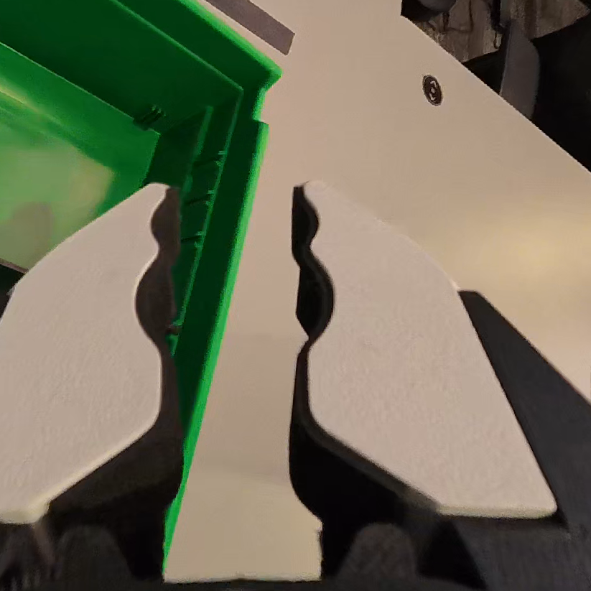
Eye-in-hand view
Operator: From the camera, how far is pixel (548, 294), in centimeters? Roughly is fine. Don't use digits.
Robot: Seventy-four centimetres.
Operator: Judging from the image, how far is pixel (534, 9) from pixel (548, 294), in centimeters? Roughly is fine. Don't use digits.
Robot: Two hundred seventeen centimetres.
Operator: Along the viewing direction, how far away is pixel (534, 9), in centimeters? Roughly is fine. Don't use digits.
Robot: Two hundred forty centimetres.
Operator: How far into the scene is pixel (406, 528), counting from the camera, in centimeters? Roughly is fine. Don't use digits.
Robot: Seven centimetres.
